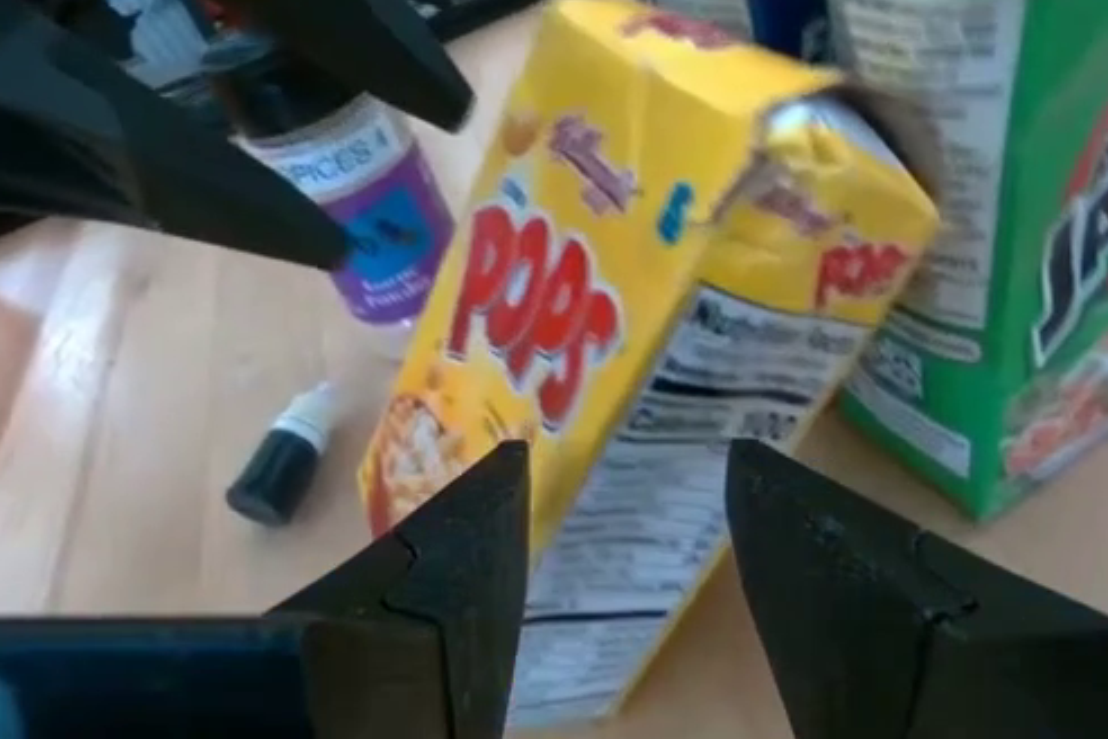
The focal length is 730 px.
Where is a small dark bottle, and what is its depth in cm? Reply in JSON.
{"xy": [278, 472], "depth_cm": 21.6}
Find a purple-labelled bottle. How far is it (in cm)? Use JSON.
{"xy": [365, 212], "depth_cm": 21.4}
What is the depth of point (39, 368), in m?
0.330
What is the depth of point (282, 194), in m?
0.123
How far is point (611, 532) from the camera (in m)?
0.118
